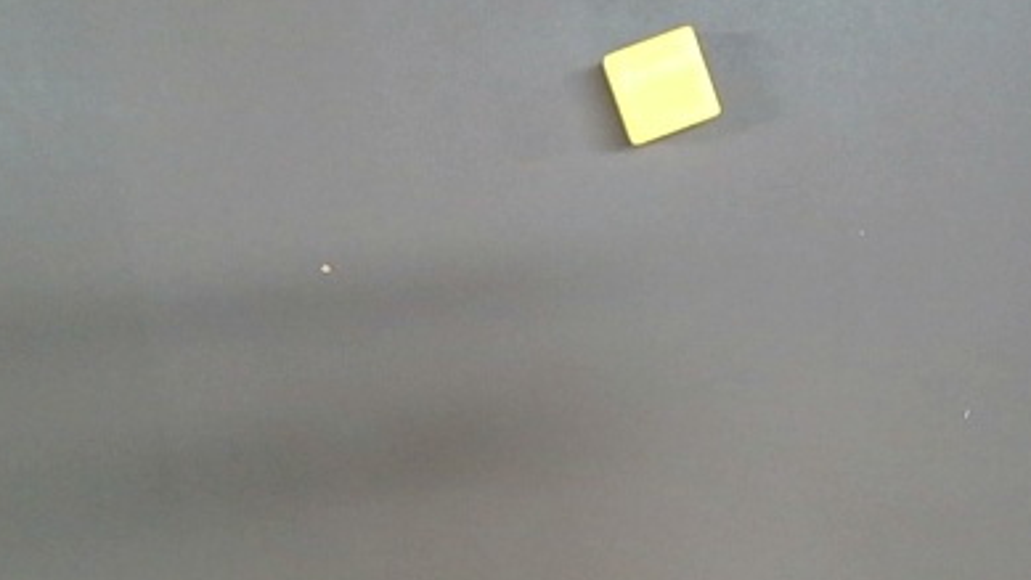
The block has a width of 5.0 centimeters.
